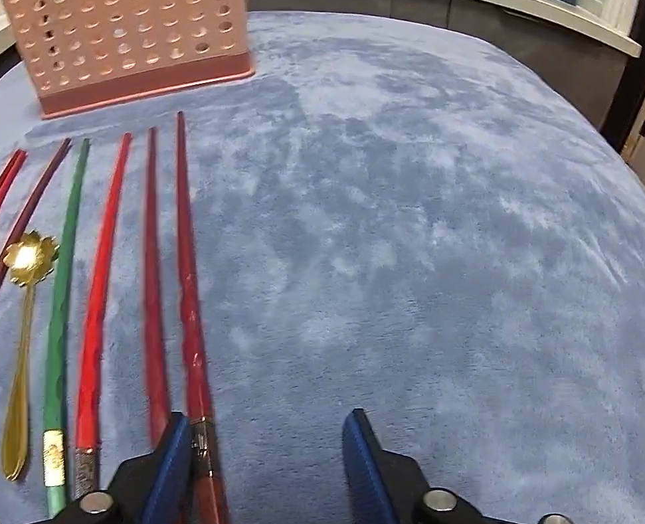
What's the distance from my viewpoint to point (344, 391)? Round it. around 5 inches
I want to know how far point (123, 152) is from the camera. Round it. around 9 inches
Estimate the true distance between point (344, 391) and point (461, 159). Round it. around 6 inches
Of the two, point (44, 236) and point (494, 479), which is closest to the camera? point (494, 479)
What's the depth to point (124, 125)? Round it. around 10 inches
